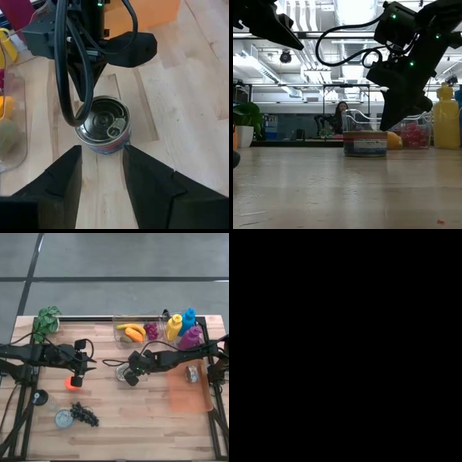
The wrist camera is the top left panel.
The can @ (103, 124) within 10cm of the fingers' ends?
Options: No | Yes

No

